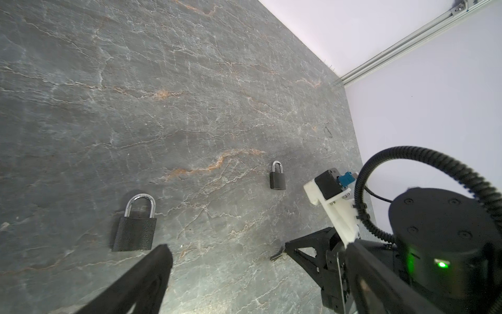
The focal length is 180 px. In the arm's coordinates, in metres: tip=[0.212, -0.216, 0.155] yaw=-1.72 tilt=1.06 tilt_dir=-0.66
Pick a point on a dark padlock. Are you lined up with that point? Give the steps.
Dark padlock: at (136, 228)
Going straight down, the gripper lands at: (166, 245)
Gap right in the image ~ -0.033 m
Gap up in the image ~ 0.016 m
Image right, in the arm's axes = (cos(yaw), sin(yaw)) = (cos(-1.72), sin(-1.72)) = (-0.149, -0.989)
Image up, in the arm's axes = (-sin(yaw), cos(yaw)) = (0.989, -0.149)
Move = gap right * image right + gap up * image up = -0.033 * (-0.149, -0.989) + 0.016 * (0.989, -0.149) = (0.021, 0.030) m
New position = tip + move = (0.212, -0.216) + (0.021, 0.030) = (0.233, -0.186) m
Length of the move = sqrt(0.021**2 + 0.030**2) = 0.037 m
Lined up (within 0.02 m)? 0.037 >= 0.02, so no
